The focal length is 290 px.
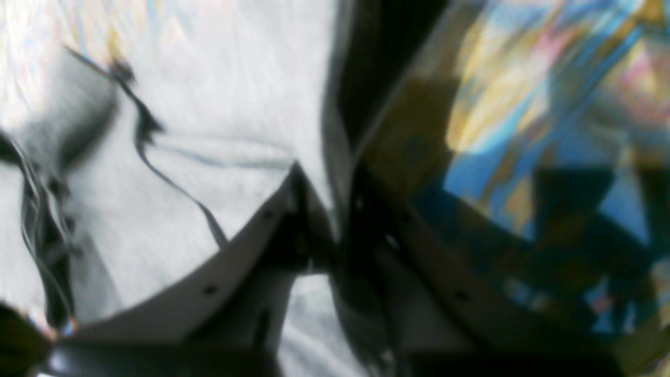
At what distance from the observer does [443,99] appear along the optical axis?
0.367ft

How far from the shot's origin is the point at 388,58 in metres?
0.12

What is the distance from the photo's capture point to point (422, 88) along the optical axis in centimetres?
11.4

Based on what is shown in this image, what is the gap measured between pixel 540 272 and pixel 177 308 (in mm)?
127

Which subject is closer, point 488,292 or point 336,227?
point 488,292

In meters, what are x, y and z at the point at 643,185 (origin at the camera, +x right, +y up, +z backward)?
(0.110, 0.001, -0.101)

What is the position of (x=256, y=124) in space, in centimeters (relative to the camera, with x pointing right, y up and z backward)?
(-4.0, 3.2, -14.5)

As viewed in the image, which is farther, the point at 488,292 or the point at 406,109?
the point at 406,109

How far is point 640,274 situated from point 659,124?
0.177ft

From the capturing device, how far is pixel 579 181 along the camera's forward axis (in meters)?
0.11

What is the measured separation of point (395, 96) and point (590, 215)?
0.09 metres

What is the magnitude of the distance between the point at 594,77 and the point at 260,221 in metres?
0.13

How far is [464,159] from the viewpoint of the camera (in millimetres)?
111

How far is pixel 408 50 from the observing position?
0.376 ft

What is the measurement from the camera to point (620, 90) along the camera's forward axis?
0.10 meters

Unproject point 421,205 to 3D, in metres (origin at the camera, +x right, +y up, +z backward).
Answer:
(0.035, -0.007, -0.117)

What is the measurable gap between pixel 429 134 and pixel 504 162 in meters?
0.03

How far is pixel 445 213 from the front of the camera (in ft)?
0.37

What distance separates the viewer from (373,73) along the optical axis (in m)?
0.12

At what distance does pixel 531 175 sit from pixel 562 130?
20 mm

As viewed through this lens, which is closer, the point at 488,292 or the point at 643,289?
the point at 488,292
